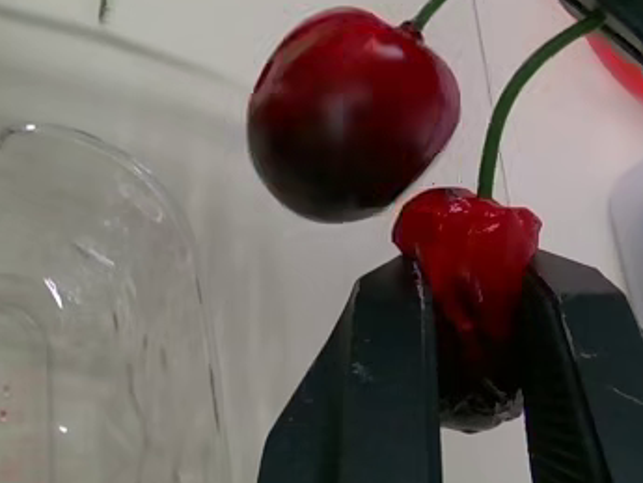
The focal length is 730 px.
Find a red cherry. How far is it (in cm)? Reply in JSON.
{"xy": [355, 105], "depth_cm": 10.3}
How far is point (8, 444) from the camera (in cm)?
21.8
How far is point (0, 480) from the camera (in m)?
0.213
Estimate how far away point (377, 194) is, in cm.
11.2
